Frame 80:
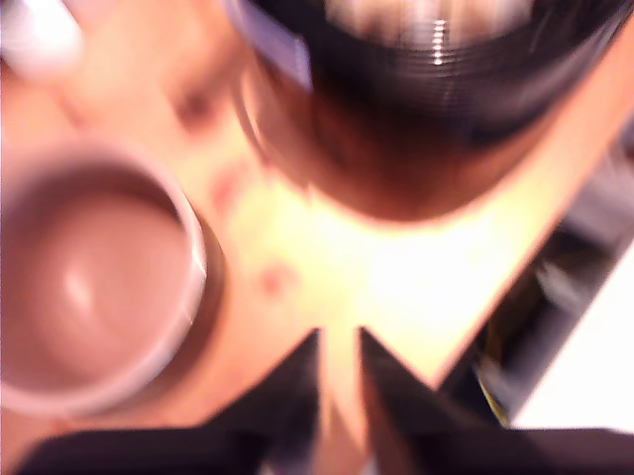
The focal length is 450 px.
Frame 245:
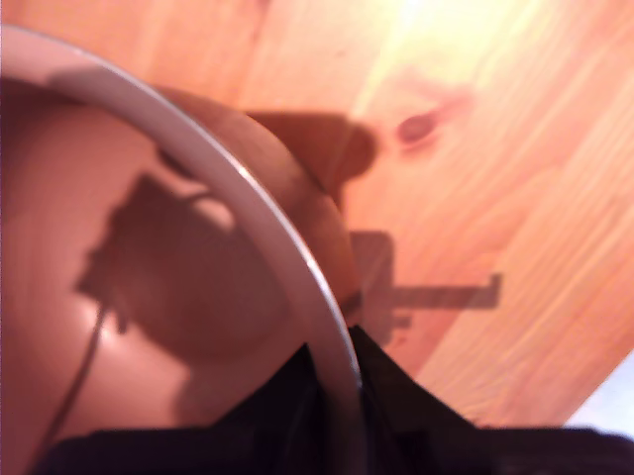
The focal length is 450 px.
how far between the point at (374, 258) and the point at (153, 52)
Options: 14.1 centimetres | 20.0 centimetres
14.1 centimetres

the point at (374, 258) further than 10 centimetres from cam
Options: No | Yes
Yes

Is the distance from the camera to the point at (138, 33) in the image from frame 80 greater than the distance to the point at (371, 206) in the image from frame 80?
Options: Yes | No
Yes

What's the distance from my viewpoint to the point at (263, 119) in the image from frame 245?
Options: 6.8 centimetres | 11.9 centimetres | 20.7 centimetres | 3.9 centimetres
20.7 centimetres

